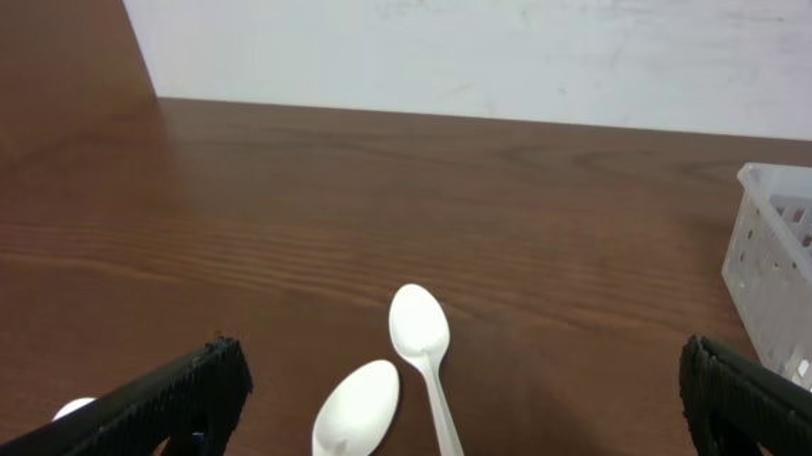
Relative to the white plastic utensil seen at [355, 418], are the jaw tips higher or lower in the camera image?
Higher
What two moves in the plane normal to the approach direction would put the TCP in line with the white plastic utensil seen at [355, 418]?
0.055 m to the left; 0.146 m down
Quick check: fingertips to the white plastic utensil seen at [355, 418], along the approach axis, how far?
About 0.103 m
